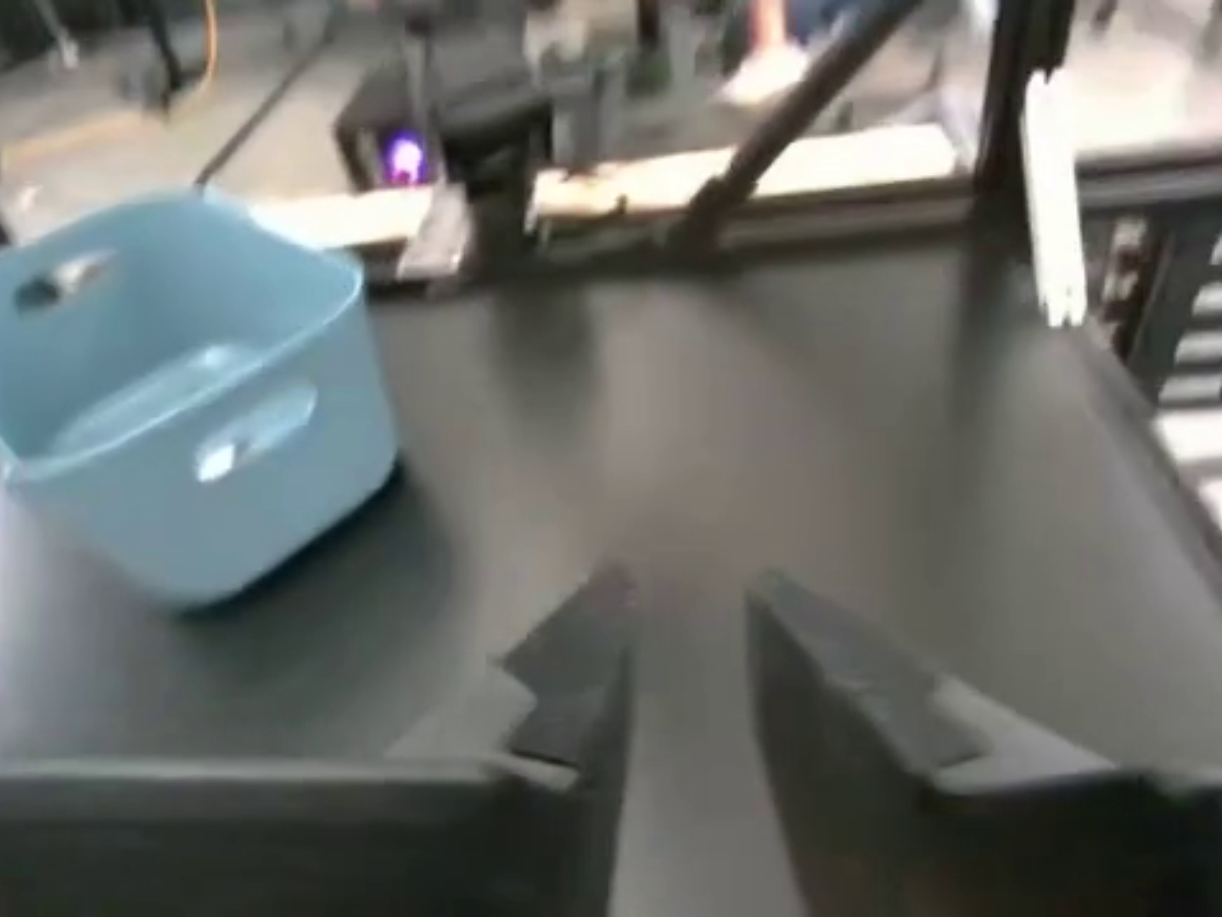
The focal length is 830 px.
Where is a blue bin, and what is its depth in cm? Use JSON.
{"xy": [151, 383], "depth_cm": 61.8}
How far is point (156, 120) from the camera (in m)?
3.91
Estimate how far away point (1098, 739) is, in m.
0.33
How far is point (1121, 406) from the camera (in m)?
0.48
